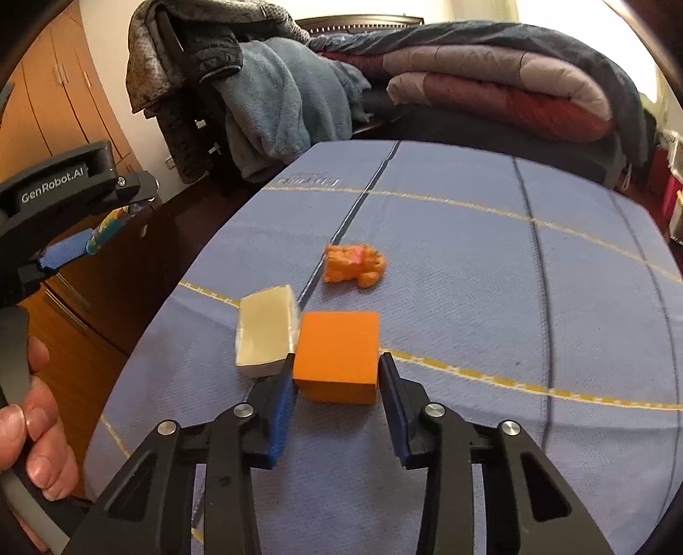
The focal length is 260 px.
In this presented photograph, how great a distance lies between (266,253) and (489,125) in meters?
0.511

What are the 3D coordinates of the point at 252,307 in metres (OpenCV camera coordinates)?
(-0.054, 0.009, 0.160)

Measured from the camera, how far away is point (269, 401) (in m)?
0.081

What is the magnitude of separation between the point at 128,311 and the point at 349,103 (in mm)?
903

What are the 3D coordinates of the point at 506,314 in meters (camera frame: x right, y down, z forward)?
(0.107, 0.014, 0.140)

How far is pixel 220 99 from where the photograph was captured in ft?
1.315

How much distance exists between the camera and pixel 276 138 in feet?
1.431

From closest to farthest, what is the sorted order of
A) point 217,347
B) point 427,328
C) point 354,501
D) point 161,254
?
point 354,501, point 427,328, point 217,347, point 161,254

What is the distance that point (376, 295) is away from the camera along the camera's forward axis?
0.558 ft

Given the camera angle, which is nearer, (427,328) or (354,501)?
(354,501)

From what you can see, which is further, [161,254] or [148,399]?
[161,254]

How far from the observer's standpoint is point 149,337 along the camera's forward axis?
0.192m

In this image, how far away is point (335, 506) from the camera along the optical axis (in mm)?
96

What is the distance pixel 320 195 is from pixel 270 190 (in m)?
0.078

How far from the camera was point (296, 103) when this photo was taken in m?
0.419

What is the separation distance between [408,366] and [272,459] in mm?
94

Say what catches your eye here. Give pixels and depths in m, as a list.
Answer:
- blue tablecloth (512,299): 0.145 m
- pale beige box (264,331): 0.147 m
- orange block (337,354): 0.107 m

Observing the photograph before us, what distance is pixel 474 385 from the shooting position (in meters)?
0.120
